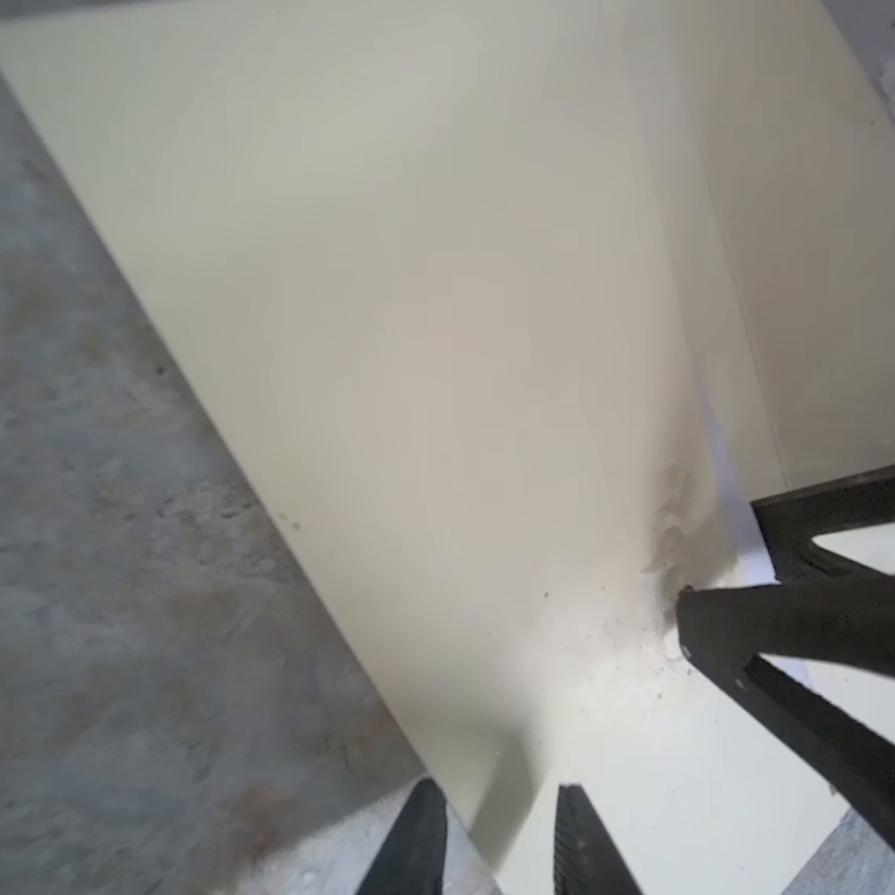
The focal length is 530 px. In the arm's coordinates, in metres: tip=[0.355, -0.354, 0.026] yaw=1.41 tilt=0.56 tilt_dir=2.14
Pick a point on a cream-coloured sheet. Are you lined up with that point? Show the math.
Cream-coloured sheet: pixel (436, 260)
Spot straight below the gripper: (470, 765)
Gap right in the picture ≈ -0.008 m
Gap up in the picture ≈ 0.089 m
Picture right, in the arm's axes = (cos(yaw), sin(yaw)) = (cos(1.41), sin(1.41)) = (0.160, 0.987)
Picture up, in the arm's axes = (-sin(yaw), cos(yaw)) = (-0.987, 0.160)
Move = gap right · picture right + gap up · picture up = -0.008 · (0.160, 0.987) + 0.089 · (-0.987, 0.160) = (-0.089, 0.006) m
Goal = tip + move = (0.355, -0.354) + (-0.089, 0.006) = (0.266, -0.348) m
Length of the move = √((-0.089)² + 0.006²) = 0.089 m
Lined up (within 0.02 m)? 0.089 ≥ 0.02, so no
